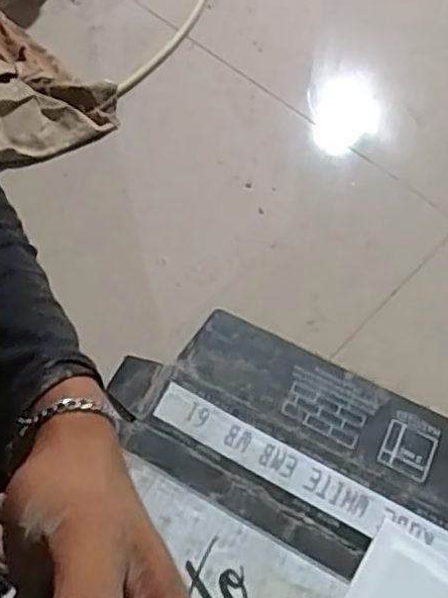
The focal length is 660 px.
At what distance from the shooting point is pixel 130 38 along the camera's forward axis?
782 millimetres

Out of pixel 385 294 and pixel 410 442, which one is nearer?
pixel 410 442

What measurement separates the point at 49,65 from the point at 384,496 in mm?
564

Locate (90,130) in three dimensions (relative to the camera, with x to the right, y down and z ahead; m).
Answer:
(-0.149, -0.187, 0.708)

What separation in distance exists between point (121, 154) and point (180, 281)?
6.85 inches

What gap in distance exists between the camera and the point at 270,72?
74.7 centimetres

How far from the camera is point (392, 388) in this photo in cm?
59.0

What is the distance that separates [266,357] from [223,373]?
41 millimetres

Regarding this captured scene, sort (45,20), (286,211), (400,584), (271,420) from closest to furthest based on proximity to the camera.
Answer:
(400,584)
(271,420)
(286,211)
(45,20)

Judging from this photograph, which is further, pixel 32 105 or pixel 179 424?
pixel 32 105

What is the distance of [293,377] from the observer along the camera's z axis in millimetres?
590

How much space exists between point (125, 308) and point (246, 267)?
123mm

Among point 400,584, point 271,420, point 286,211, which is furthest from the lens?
point 286,211

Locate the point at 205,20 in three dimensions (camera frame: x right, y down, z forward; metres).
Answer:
(-0.023, -0.346, 0.785)

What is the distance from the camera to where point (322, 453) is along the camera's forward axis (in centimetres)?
56.6

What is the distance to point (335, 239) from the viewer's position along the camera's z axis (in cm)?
65.6

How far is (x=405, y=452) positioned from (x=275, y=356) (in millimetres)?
127

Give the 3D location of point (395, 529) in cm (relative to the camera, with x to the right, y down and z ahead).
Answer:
(12.7, 17.0, 53.9)

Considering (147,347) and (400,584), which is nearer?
(400,584)

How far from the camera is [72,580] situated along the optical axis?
0.204m

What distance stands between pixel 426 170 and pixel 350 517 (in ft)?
1.167

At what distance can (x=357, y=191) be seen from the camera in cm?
68.6

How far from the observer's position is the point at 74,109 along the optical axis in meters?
0.704
